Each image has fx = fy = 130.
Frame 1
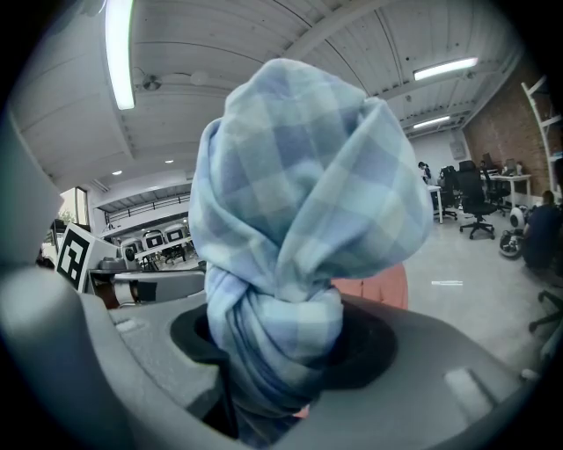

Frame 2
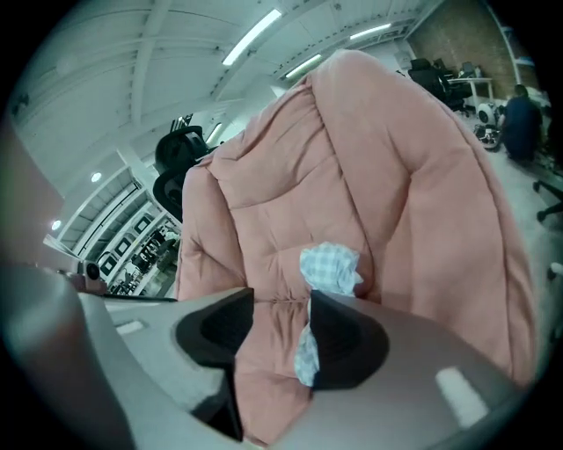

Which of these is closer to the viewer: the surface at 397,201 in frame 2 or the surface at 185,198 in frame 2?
the surface at 397,201 in frame 2

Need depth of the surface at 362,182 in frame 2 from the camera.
0.6 feet

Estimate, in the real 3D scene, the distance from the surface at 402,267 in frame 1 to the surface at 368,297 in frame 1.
0.6 feet

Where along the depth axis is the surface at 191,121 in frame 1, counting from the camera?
5.8 feet

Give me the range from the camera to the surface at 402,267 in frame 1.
1.2 feet

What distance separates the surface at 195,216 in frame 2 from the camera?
1.3 feet

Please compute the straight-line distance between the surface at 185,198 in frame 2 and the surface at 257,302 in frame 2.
1.4 feet

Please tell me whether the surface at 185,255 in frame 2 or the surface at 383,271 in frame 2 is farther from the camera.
the surface at 185,255 in frame 2

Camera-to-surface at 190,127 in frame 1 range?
6.3 feet

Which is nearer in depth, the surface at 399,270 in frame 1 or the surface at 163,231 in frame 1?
the surface at 399,270 in frame 1

